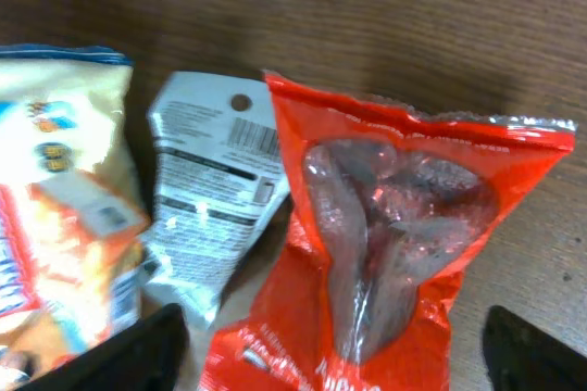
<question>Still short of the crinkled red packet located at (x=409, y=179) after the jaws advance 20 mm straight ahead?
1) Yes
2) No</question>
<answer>1) Yes</answer>
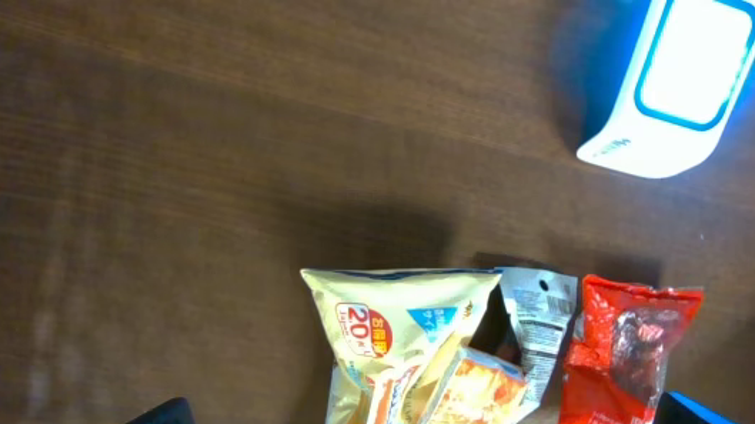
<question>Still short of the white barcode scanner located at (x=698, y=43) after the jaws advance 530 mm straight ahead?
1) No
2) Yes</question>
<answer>1) No</answer>
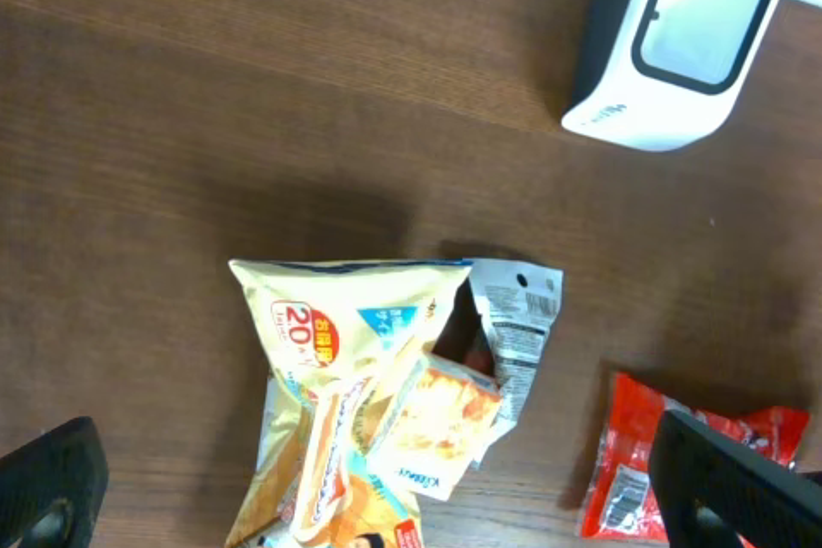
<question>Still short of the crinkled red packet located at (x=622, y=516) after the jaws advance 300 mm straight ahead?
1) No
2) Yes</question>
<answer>1) No</answer>
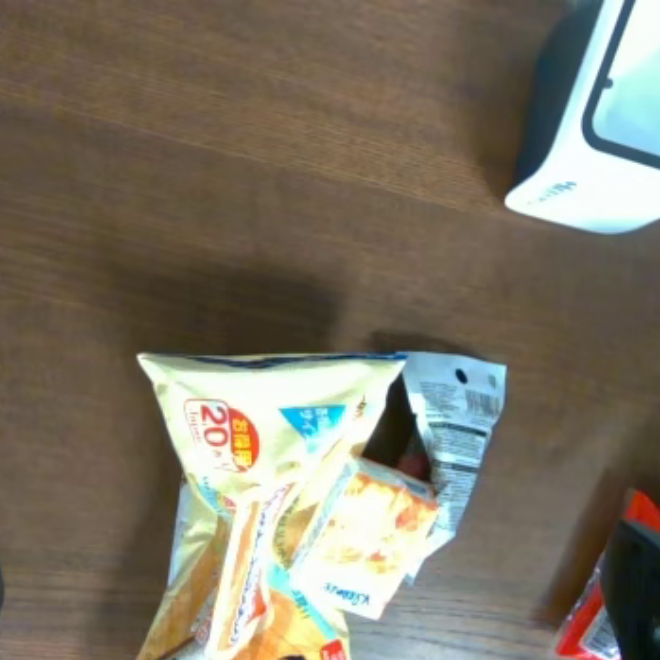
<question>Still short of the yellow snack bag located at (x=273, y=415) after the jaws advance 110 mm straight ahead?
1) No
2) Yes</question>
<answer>2) Yes</answer>
